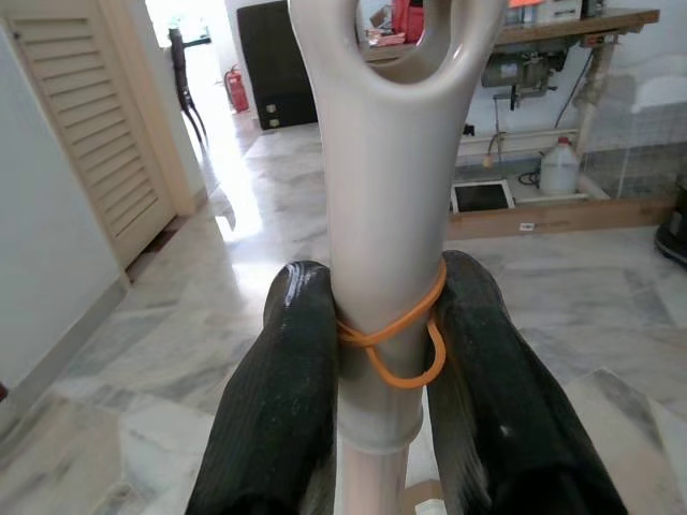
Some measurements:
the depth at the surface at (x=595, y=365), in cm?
Approx. 106.7 centimeters.
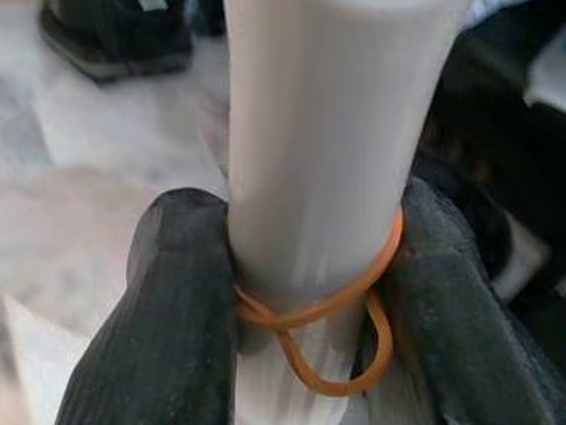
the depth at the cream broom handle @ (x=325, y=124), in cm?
Approx. 6.3 centimeters.
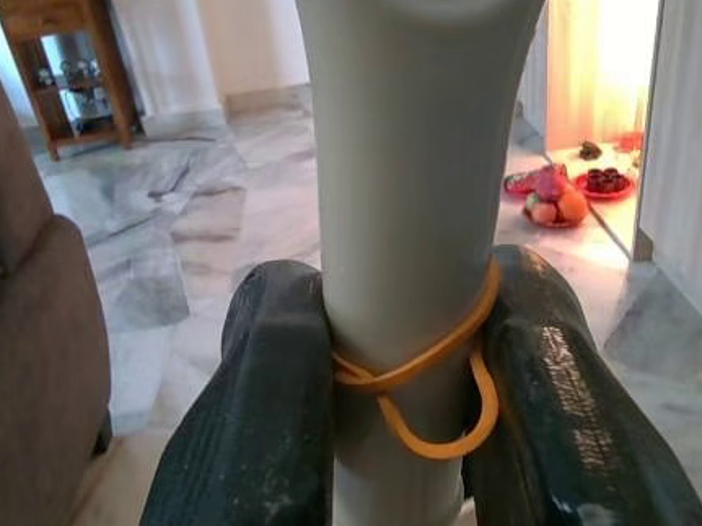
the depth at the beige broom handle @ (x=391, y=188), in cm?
Approx. 6.7 centimeters.
